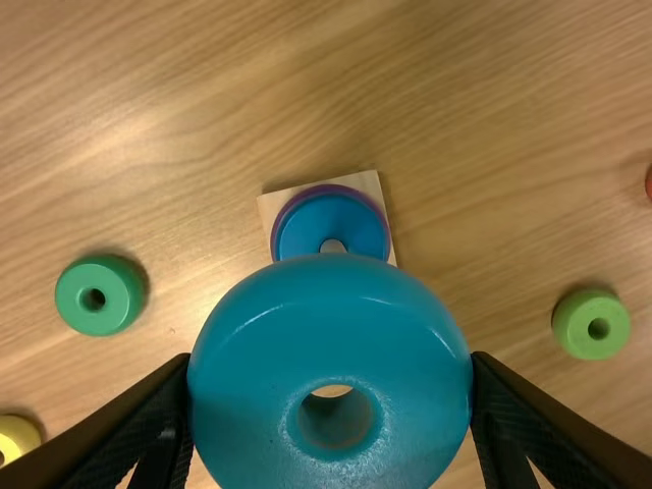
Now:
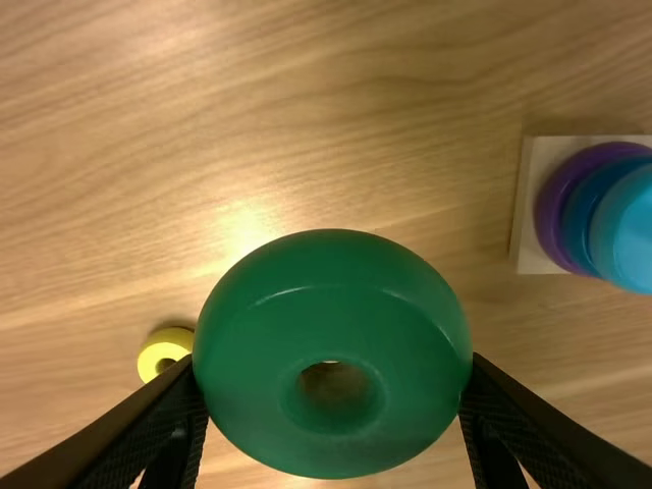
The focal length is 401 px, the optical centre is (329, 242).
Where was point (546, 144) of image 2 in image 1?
[268, 200]
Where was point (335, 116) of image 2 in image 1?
[106, 204]
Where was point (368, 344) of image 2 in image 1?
moved
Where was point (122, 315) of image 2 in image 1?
out of view
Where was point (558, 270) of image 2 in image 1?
hidden
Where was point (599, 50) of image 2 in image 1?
[304, 116]
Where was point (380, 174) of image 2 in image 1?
[155, 244]
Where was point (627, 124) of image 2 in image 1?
[349, 168]
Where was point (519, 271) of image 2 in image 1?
hidden
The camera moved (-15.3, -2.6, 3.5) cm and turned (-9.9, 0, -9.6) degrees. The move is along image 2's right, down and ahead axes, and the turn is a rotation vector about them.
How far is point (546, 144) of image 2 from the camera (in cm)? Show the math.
Match in image 1: (268, 200)
Lens distortion: small
Corrected for the turn = (268, 200) rotated by (9.9, 0, 9.6) degrees = (280, 118)
Disparity in x = 280 - 546 = -266 px
Pixels from centre = 280 - 329 = -49 px
Depth = (focal length * move right - pixels from centre * move ahead) / disparity = (401 * (-15.3) - (-49) * 3.5) / (-266) = (-6135.3 - (-171.5)) / (-266) = -5963.8 / (-266) = 22.4 cm
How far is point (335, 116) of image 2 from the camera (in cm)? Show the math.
Match in image 1: (106, 204)
Lens distortion: small
Corrected for the turn = (106, 204) rotated by (9.9, 0, 9.6) degrees = (113, 94)
Disparity in x = 113 - 335 = -222 px
Pixels from centre = 113 - 329 = -216 px
Depth = (focal length * move right - pixels from centre * move ahead) / disparity = (401 * (-15.3) - (-216) * 3.5) / (-222) = (-6135.3 - (-756)) / (-222) = -5379.3 / (-222) = 24.2 cm
